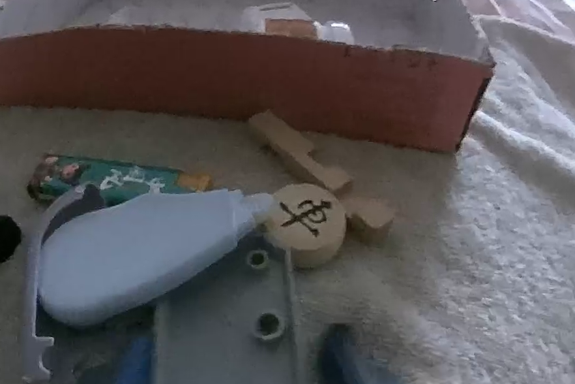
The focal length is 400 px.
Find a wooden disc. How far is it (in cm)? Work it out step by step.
Position in the image: (308, 224)
Opposite edges: (275, 191), (338, 252)
Span in pixels = √((338 − 275)² + (252 − 191)²) = 88 px
Actual span ≈ 3.1 cm
Depth = focal length × actual span / span in pixels = 400 × 3.1 / 88 = 14.1 cm
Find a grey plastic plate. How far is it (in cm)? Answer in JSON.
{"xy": [229, 352], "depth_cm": 11.5}
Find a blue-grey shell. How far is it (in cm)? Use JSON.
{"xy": [128, 260], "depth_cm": 12.0}
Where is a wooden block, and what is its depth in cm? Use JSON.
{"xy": [304, 159], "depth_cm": 15.7}
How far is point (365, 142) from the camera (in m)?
0.176
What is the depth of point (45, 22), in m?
0.248
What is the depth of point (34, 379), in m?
0.104
